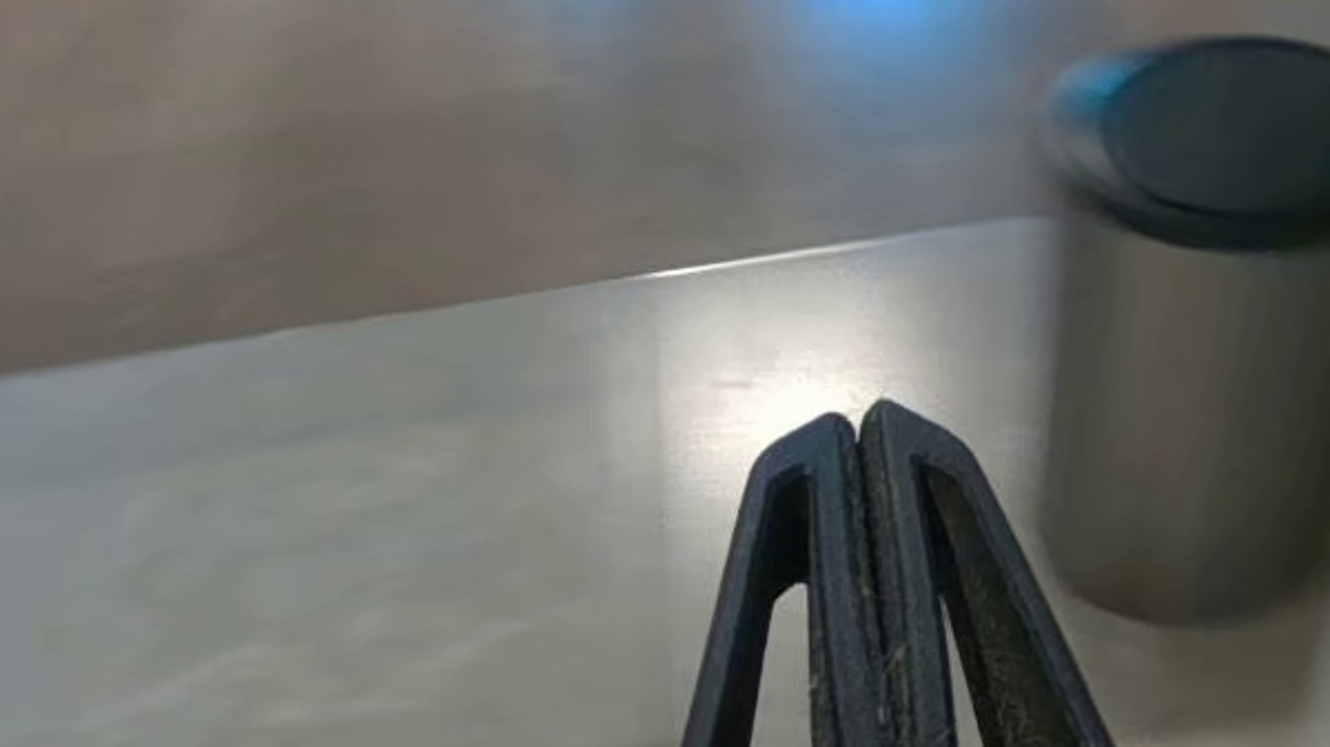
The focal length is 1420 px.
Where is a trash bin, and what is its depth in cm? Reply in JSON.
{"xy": [1238, 147], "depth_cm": 78.2}
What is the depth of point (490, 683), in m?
0.968
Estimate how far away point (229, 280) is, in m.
1.300
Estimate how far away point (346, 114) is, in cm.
146.5
